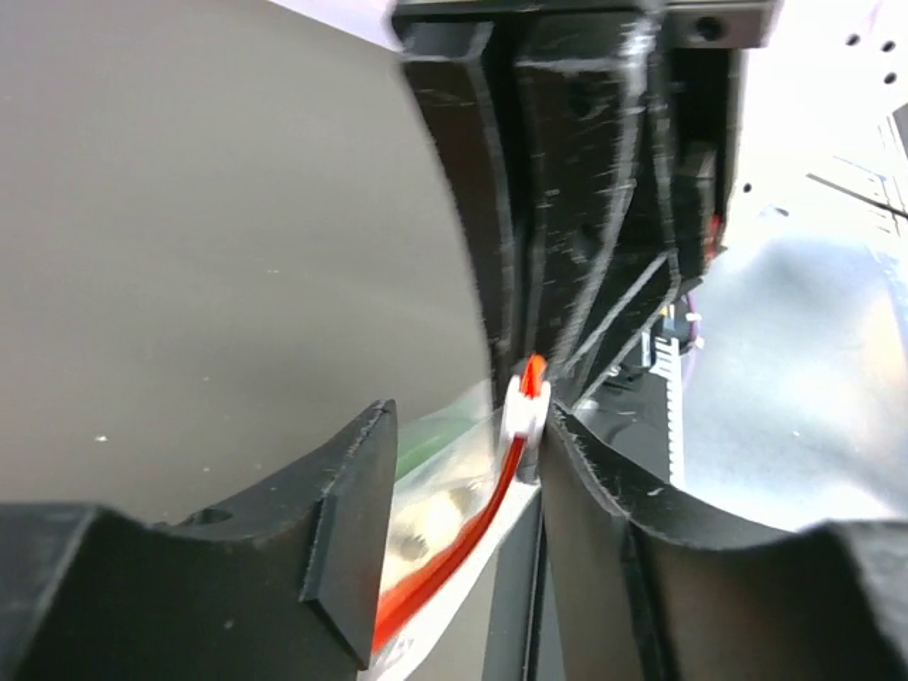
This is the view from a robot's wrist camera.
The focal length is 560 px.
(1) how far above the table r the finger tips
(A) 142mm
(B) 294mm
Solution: (B) 294mm
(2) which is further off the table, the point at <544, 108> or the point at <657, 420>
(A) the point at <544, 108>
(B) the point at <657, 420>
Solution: (A) the point at <544, 108>
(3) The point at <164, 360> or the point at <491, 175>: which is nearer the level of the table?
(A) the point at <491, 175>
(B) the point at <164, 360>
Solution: (B) the point at <164, 360>
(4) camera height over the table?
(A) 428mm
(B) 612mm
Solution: (A) 428mm
